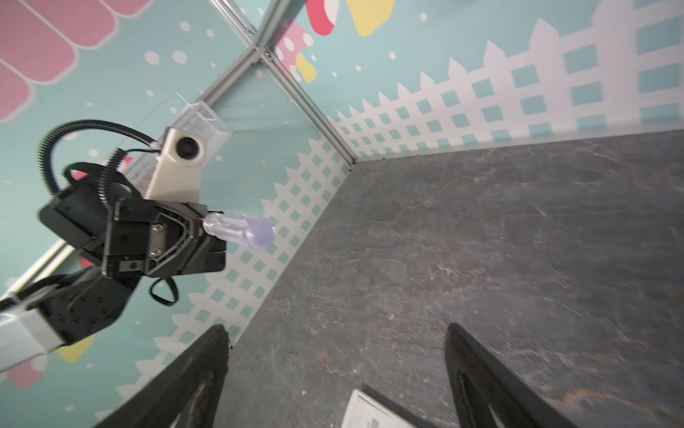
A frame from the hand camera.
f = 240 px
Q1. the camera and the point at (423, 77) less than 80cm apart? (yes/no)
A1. yes

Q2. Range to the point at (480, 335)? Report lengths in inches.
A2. approximately 11.0in

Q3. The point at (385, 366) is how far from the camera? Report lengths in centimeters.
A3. approximately 33.2cm

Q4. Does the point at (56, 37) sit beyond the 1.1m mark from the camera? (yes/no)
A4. no

